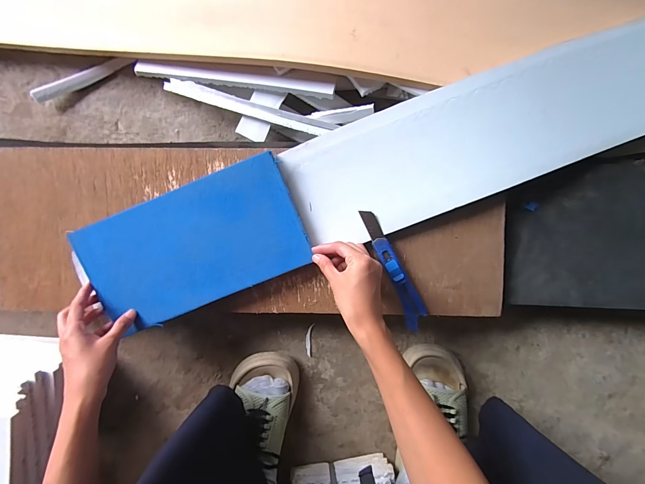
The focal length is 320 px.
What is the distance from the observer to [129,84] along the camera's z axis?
489 millimetres

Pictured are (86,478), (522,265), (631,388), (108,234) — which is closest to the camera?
(86,478)

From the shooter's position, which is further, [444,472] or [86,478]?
[86,478]

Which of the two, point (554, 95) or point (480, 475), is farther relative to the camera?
point (554, 95)

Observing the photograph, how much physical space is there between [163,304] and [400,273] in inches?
12.51

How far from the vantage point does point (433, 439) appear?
295 mm

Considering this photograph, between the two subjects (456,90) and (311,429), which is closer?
(456,90)

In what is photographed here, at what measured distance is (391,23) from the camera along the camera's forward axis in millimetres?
424

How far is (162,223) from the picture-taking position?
1.326 feet

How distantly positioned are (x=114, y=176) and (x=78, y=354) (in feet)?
0.751

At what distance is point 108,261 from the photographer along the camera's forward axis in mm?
406

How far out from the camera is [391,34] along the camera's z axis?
1.388 feet

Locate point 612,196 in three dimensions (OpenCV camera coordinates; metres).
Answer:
(0.401, -0.063, 0.437)

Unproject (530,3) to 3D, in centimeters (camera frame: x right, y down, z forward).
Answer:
(28.6, -32.8, 43.5)

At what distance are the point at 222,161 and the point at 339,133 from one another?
16.1 centimetres

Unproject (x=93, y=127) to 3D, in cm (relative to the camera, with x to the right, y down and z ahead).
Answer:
(-36.0, -18.0, 49.6)

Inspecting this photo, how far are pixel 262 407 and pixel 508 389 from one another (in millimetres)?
394

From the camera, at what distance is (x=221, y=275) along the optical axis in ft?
1.366

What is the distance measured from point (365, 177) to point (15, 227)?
48.5 centimetres

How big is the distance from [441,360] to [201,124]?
51.6 centimetres

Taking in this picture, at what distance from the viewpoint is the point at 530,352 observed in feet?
1.663

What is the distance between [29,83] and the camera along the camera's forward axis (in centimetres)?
48.9

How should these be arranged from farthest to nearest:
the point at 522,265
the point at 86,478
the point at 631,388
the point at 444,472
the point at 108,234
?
the point at 631,388
the point at 522,265
the point at 108,234
the point at 86,478
the point at 444,472
